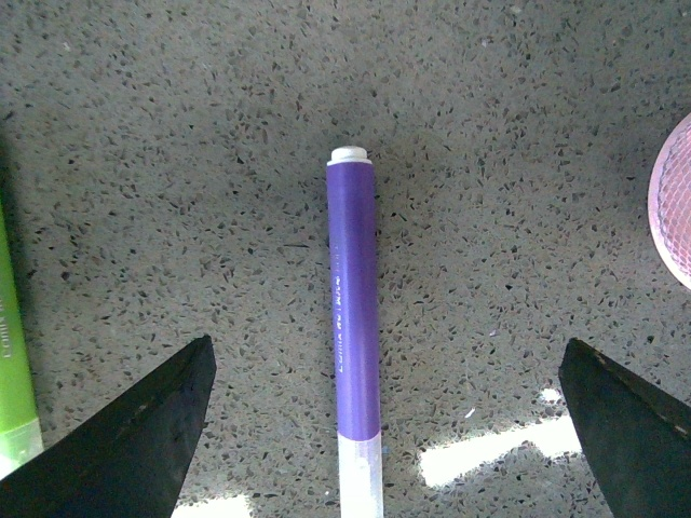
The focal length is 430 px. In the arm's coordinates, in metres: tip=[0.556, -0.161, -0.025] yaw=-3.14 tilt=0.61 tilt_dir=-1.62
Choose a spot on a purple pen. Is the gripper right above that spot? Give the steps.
Purple pen: at (355, 313)
Where the gripper would land: (363, 338)
Error right in the picture: about -0.003 m
Error up in the picture: about 0.009 m
Picture right, in the arm's axes = (cos(yaw), sin(yaw)) = (cos(-3.14), sin(-3.14)) = (-1.000, -0.002)
Picture up, in the arm's axes = (-sin(yaw), cos(yaw)) = (0.002, -1.000)
Move = error right * picture right + error up * picture up = -0.003 * (-1.000, -0.002) + 0.009 * (0.002, -1.000) = (0.003, -0.009) m
Target = tip + move = (0.556, -0.161) + (0.003, -0.009) = (0.559, -0.170) m
Length of the move = sqrt(0.003^2 + (-0.009)^2) = 0.009 m
Lined up (within 0.02 m)? 0.009 < 0.02, so yes
